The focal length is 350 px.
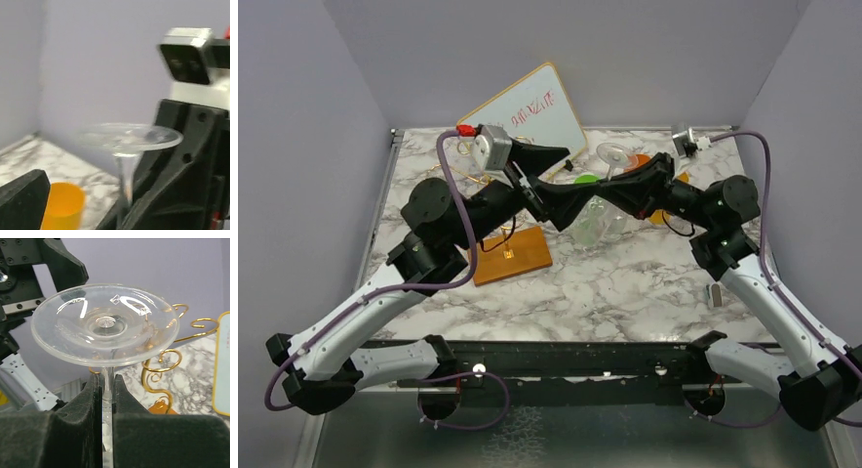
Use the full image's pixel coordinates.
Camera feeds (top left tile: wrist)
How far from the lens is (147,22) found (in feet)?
2.538

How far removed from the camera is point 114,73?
34.48 inches

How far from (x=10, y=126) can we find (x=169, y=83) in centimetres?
45.6

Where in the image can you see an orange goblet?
(61, 213)

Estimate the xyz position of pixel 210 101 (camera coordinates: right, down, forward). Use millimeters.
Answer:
(77, -11, 275)

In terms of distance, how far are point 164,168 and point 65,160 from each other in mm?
749

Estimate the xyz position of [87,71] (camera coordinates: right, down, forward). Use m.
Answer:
(-0.069, -0.112, 0.920)

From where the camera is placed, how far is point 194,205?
0.247 metres

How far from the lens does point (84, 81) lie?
3.079 feet

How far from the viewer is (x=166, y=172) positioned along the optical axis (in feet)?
0.777

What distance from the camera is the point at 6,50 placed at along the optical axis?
34.24 inches

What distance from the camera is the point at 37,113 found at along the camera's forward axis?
3.474 feet

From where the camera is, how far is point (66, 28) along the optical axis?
90.7cm

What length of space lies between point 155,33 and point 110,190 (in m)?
0.403

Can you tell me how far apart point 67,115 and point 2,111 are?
17.3 cm

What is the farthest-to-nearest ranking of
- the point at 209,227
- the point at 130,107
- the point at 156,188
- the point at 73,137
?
the point at 73,137
the point at 130,107
the point at 209,227
the point at 156,188

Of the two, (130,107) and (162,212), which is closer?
(162,212)

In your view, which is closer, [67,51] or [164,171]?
[164,171]
